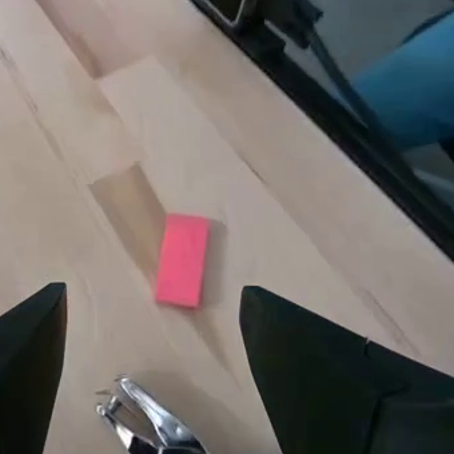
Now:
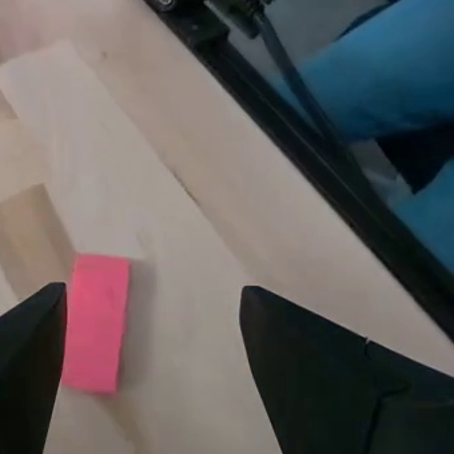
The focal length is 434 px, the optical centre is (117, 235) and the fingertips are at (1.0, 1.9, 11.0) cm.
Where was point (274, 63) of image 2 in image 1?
[324, 69]
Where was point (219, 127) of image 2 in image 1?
[278, 121]
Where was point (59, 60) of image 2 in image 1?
[148, 72]
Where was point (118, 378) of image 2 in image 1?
[200, 299]
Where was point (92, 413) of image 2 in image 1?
[179, 321]
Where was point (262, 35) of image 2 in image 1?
[312, 47]
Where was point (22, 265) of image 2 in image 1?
[124, 221]
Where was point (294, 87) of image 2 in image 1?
[343, 89]
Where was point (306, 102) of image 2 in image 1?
[354, 102]
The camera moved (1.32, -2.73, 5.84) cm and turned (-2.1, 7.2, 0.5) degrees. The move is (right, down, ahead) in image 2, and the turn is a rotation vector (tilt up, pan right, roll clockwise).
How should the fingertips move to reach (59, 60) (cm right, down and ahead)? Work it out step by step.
Match in image 1: (148, 72)
Lens distortion: small
Corrected for the turn = (148, 72) rotated by (2.1, -7.2, -0.5) degrees = (92, 54)
Disparity in x = 92 - 59 = 33 px
Pixels from centre = 92 - 117 = -25 px
Depth = (focal length * move right - pixels from centre * move ahead) / disparity = (434 * 1.32 - (-25) * 5.84) / 33 = (572.88 - (-146)) / 33 = 718.88 / 33 = 21.8 cm
Right of the camera = (x - centre x) * depth / focal length = (59 - 117) * 21.8 / 434 = -2.9 cm
Down from the camera = (y - centre y) * depth / focal length = (60 - 235) * 21.8 / 434 = -8.8 cm
From the fingertips = (right, down, depth) - fingertips = (-2.9, -8.8, 21.8) - (1.0, 1.9, 11.0) = (-3.9, -10.7, 10.8) cm
Would closing now pinch that exact spot? no
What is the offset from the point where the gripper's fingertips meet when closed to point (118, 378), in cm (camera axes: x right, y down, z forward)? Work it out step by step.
Match in image 1: (200, 299)
Lens distortion: small
Corrected for the turn = (200, 299) rotated by (2.1, -7.2, -0.5) degrees = (145, 281)
Disparity in y = 281 - 378 = -97 px
Pixels from centre = 281 - 235 = 46 px
Depth = (focal length * move down - pixels from centre * move ahead) / disparity = (434 * (-2.73) - 46 * 5.84) / (-97) = (-1184.82 - 268.64) / (-97) = -1453.46 / (-97) = 15.0 cm
Right of the camera = (x - centre x) * depth / focal length = (118 - 117) * 15.0 / 434 = 0.0 cm
Down from the camera = (y - centre y) * depth / focal length = (378 - 235) * 15.0 / 434 = 4.9 cm
From the fingertips = (right, down, depth) - fingertips = (0.0, 4.9, 15.0) - (1.0, 1.9, 11.0) = (-1.0, 3.0, 4.0) cm
Would closing now pinch that exact spot? no
